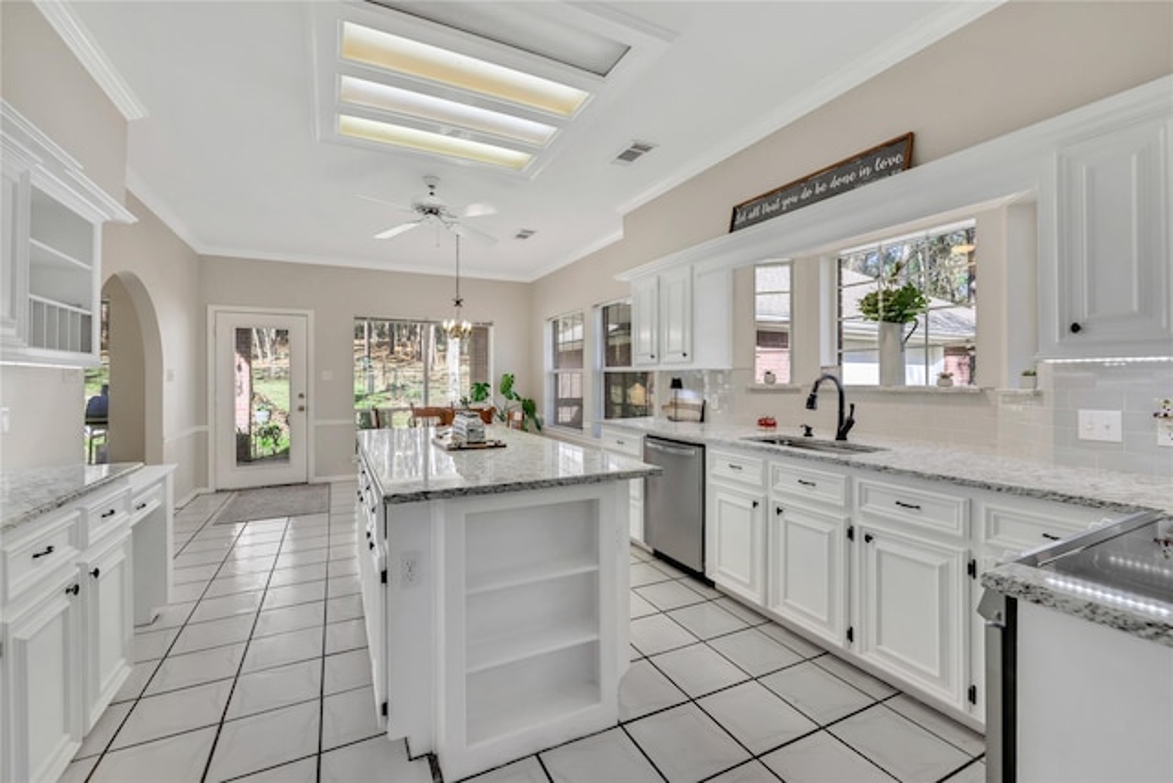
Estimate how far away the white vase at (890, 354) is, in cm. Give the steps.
Opposite edges: (891, 322), (892, 387)
True size ≈ 37.0 cm
Size in pixels = √((892 − 891)² + (387 − 322)²) = 65 px
Focal length ≈ 510 px
Distance from the camera = focal length × true size ÷ size in pixels = 510 × 37.0 ÷ 65 = 290.3 cm
